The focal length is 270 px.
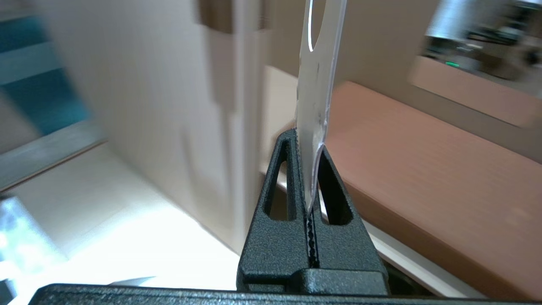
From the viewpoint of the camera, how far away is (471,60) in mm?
769

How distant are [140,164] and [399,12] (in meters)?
1.124

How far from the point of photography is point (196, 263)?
1.031 meters

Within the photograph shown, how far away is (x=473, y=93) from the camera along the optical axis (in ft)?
2.633

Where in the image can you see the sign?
(315, 84)

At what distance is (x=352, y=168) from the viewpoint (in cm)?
69.8

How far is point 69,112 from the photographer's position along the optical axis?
1.408 m

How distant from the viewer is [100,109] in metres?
1.116

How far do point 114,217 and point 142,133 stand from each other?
18.30 inches

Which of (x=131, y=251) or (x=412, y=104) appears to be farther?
(x=131, y=251)

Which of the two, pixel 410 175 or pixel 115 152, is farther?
pixel 115 152

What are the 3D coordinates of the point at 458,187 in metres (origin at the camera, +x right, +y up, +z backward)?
(0.460, -0.079, -0.666)

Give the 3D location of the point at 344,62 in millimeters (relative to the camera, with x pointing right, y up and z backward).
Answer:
(263, 339, -990)

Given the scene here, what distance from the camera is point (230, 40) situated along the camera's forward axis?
451 millimetres

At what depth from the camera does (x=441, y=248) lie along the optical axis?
1.945 feet

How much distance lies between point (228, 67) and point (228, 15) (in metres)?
0.097

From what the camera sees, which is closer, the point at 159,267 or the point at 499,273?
the point at 499,273

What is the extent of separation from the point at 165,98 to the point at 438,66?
0.804 metres
